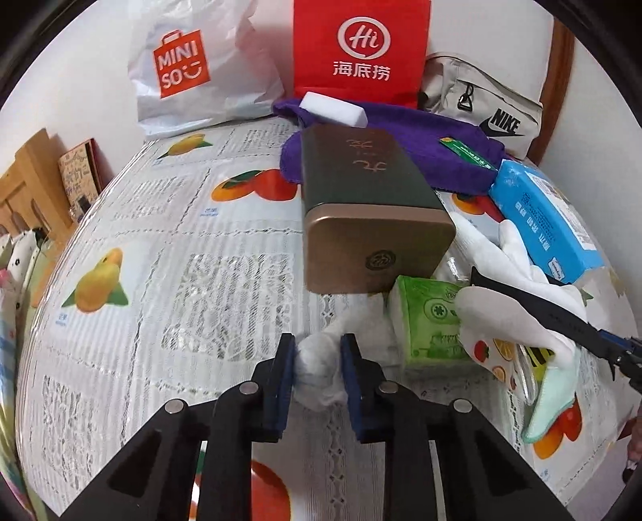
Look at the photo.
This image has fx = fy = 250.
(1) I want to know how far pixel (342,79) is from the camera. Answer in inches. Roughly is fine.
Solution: 12 in.
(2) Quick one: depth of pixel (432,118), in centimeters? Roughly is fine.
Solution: 34 cm.
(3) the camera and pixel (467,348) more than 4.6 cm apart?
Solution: Yep.
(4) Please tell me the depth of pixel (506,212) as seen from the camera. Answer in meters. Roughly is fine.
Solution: 0.22 m.
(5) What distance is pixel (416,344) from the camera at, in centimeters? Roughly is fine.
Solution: 11 cm.
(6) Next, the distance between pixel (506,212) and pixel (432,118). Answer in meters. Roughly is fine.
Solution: 0.24 m.
